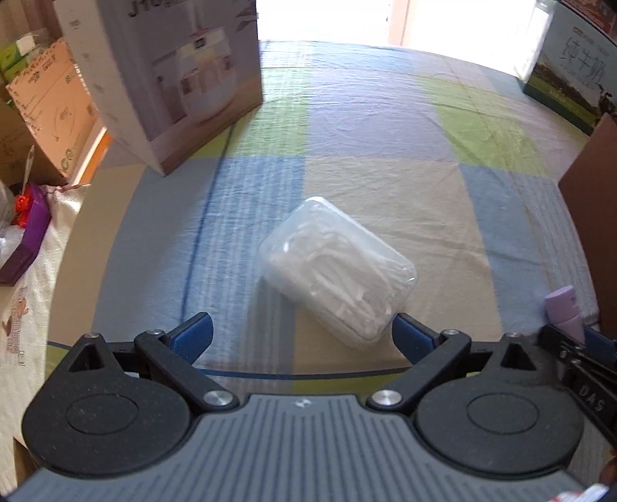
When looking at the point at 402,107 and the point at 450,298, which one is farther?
the point at 402,107

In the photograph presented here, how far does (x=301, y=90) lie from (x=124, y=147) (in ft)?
0.67

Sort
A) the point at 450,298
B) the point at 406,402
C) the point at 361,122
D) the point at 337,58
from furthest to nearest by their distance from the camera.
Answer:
1. the point at 337,58
2. the point at 361,122
3. the point at 450,298
4. the point at 406,402

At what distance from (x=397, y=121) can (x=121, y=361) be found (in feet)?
0.98

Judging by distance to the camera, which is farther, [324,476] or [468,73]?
[468,73]

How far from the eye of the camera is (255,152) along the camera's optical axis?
0.786 ft

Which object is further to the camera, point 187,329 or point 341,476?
point 187,329

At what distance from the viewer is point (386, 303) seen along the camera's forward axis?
0.472 feet

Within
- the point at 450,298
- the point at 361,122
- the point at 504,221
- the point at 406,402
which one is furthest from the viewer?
the point at 361,122

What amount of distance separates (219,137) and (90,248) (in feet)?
0.51

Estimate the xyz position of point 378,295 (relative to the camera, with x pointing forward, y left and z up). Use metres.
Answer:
(0.145, -0.039, -0.026)

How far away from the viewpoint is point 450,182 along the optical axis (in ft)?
0.75

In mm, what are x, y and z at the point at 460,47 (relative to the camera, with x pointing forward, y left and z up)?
(1132, -878, 1102)

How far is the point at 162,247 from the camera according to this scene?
0.19 m

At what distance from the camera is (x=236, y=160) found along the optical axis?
0.23m

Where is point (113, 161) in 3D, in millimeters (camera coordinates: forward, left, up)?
(239, 194, 87)

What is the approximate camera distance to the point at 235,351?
16.2cm

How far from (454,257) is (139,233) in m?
0.24

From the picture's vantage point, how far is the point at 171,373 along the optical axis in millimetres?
69

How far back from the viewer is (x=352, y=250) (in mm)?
155

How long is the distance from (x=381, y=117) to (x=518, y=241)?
0.595 ft

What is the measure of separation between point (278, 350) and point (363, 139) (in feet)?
0.64

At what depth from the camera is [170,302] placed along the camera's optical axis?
0.17 m
